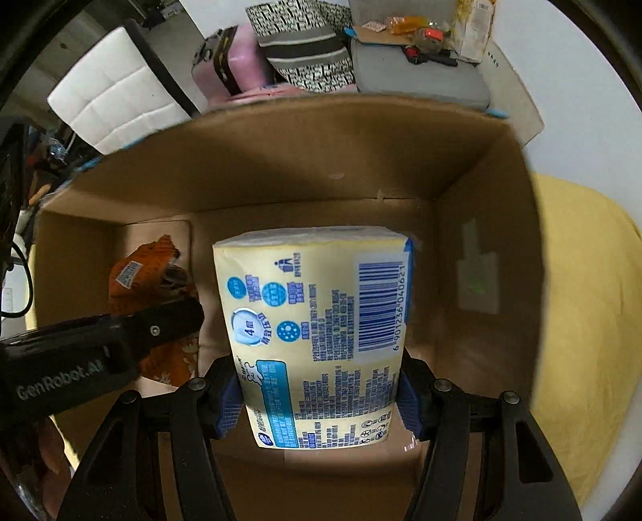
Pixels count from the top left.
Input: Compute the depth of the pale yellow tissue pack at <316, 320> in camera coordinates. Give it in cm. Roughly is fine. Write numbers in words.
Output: seven centimetres
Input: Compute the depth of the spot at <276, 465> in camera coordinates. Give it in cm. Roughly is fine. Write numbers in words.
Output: sixteen centimetres
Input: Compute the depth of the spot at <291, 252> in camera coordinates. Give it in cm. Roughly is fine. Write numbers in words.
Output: seven centimetres
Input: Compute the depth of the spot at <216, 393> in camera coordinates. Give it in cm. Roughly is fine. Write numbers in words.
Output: seven centimetres
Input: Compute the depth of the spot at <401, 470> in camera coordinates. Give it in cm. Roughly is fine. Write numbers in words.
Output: fifteen centimetres
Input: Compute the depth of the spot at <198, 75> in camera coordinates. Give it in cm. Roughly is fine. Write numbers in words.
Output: forty-eight centimetres
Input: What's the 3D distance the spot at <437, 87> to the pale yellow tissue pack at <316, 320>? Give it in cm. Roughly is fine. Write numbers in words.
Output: sixty-seven centimetres
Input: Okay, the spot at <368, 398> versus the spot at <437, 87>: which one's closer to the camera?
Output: the spot at <368, 398>
